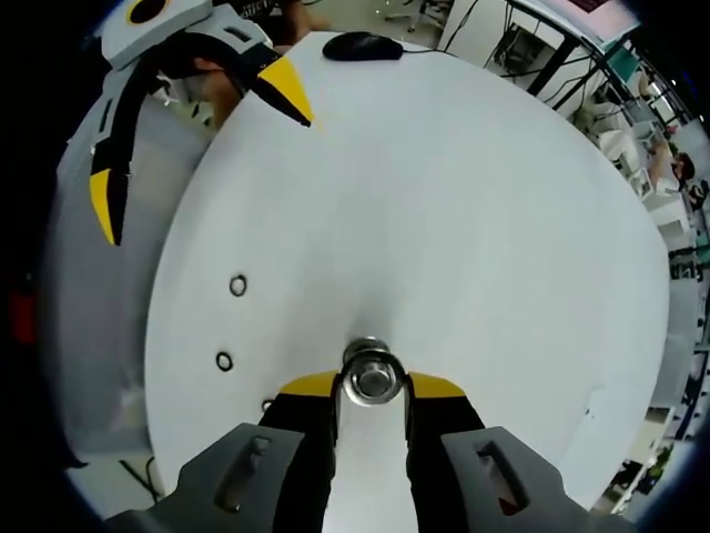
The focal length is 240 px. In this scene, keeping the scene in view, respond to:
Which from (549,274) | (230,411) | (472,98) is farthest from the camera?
(472,98)

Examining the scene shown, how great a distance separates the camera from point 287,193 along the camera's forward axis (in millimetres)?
191

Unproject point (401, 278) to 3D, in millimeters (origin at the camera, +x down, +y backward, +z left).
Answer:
(5, -185, -30)

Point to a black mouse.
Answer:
(365, 46)

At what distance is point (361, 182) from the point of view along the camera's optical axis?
0.195m

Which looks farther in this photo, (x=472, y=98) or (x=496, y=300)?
(x=472, y=98)

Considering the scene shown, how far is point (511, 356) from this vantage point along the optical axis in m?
0.181

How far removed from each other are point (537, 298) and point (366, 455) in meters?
0.222

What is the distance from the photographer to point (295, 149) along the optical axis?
0.198 m

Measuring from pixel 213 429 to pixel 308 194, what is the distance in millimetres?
246

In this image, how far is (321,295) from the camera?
0.594ft

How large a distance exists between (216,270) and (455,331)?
0.212 metres

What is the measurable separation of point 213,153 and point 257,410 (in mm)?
262

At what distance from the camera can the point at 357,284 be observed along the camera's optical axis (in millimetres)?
183

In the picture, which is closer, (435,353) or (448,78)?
(435,353)

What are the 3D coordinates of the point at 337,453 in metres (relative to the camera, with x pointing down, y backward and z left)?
(0.161, -0.163, 0.023)

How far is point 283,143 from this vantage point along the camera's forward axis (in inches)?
7.82

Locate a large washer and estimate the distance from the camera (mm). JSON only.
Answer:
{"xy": [372, 374], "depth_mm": 119}

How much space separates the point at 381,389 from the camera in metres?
0.118
